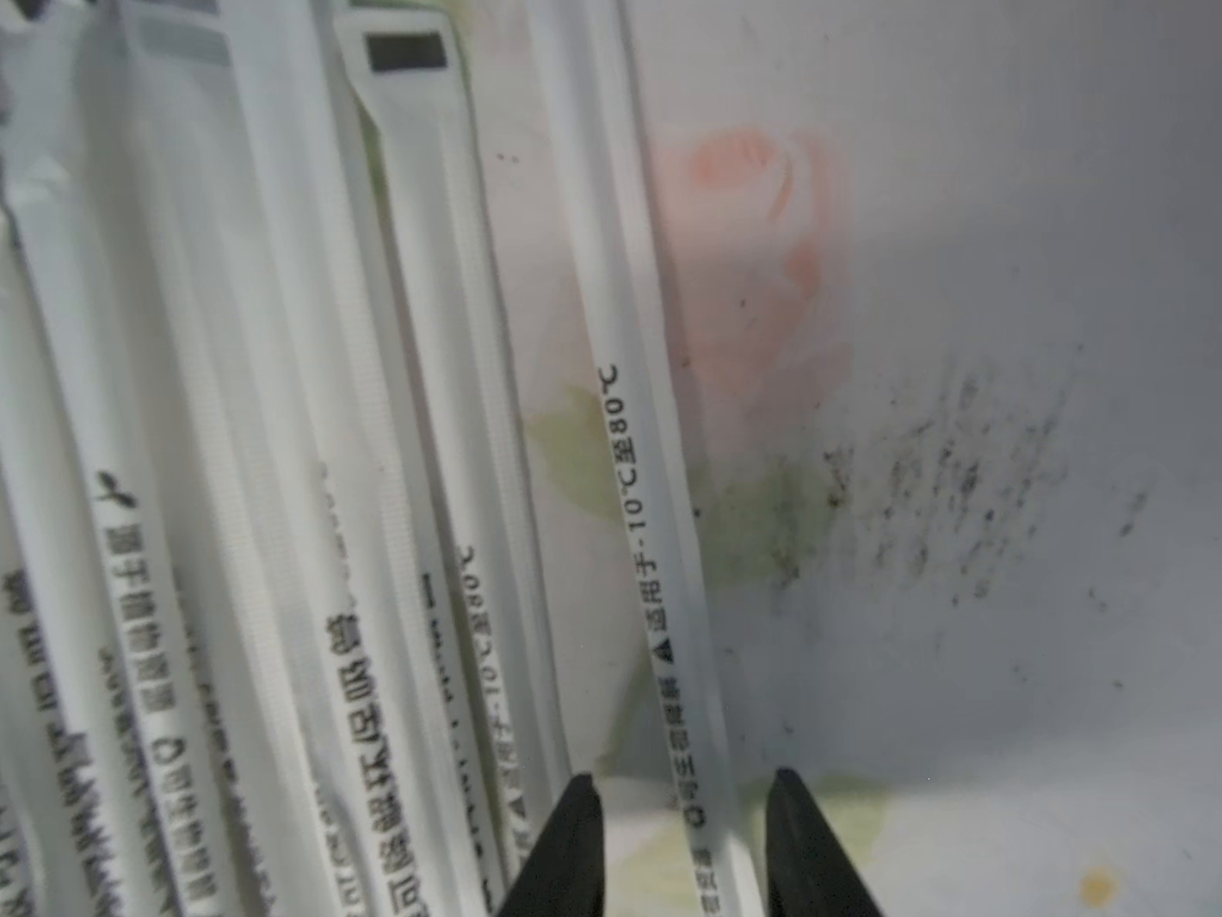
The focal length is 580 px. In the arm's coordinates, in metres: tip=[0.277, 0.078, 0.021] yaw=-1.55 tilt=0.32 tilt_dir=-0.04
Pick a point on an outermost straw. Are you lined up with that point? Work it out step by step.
Outermost straw: pixel (663, 628)
Spot straight below the gripper: (665, 755)
Offset right in the picture ≈ -0.001 m
Offset up in the picture ≈ 0.023 m
Picture right, in the arm's axes = (cos(yaw), sin(yaw)) = (cos(-1.55), sin(-1.55)) = (0.021, -1.000)
Picture up, in the arm's axes = (-sin(yaw), cos(yaw)) = (1.000, 0.021)
Move = offset right · picture right + offset up · picture up = -0.001 · (0.021, -1.000) + 0.023 · (1.000, 0.021) = (0.023, 0.001) m
Goal = tip + move = (0.277, 0.078) + (0.023, 0.001) = (0.300, 0.079) m
Distance to move = √(0.023² + 0.001²) = 0.023 m
Lined up (within 0.02 m)? 0.023 ≥ 0.02, so no
